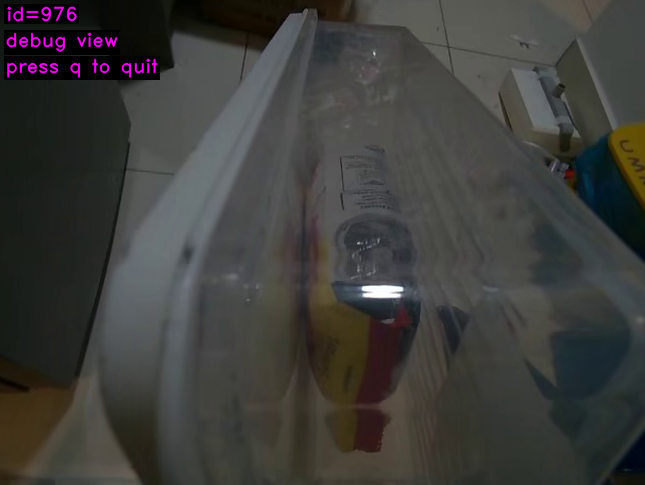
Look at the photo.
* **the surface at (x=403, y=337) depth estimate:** 9.6 cm
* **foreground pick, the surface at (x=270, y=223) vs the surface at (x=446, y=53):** The surface at (x=270, y=223)
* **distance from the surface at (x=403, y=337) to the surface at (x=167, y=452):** 5.3 cm
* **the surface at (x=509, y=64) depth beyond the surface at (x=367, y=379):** 113.8 cm
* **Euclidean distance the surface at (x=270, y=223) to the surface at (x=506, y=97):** 119.3 cm
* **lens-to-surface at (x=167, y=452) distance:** 6.6 cm
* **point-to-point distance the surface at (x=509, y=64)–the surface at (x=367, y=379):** 137.6 cm
